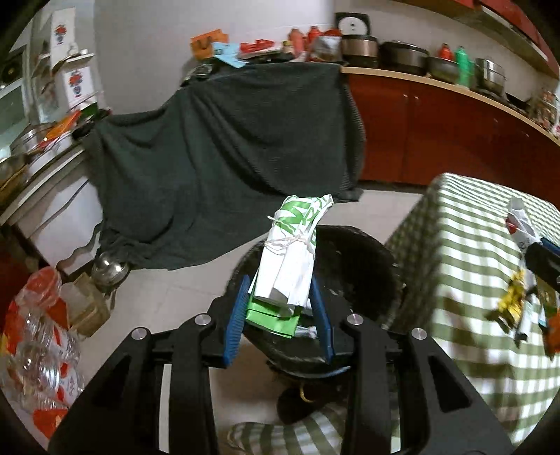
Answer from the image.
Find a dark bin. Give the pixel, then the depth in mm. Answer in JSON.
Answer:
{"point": [357, 266], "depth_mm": 325}
